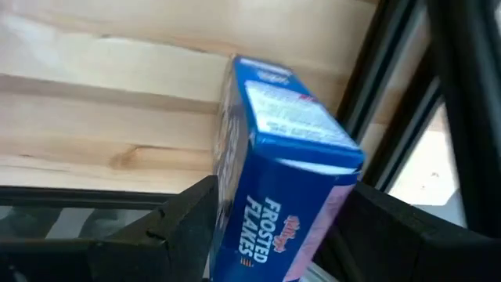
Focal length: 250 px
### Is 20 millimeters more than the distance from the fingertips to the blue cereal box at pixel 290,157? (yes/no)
no

